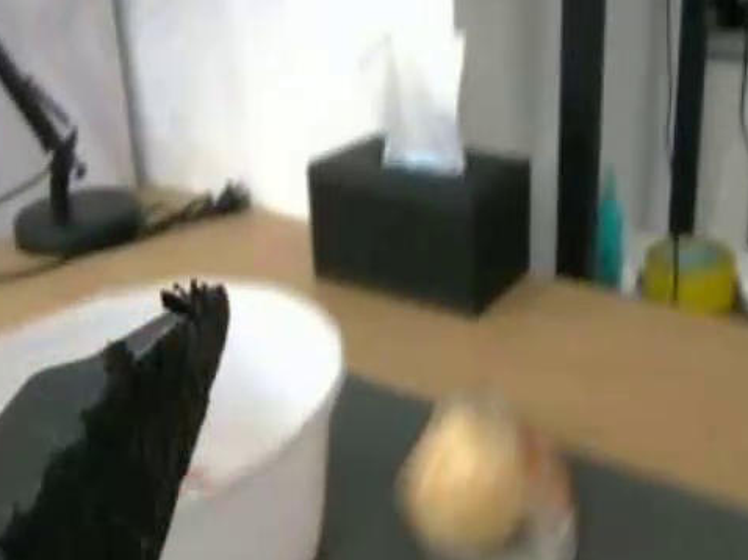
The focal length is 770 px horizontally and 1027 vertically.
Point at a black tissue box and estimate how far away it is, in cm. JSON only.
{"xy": [445, 240], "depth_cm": 73.6}
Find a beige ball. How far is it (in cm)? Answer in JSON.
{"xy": [465, 466], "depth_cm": 47.4}
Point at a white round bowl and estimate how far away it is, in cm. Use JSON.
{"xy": [241, 545], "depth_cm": 39.7}
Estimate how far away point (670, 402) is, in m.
0.623
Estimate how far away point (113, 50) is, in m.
1.049
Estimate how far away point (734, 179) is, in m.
1.821
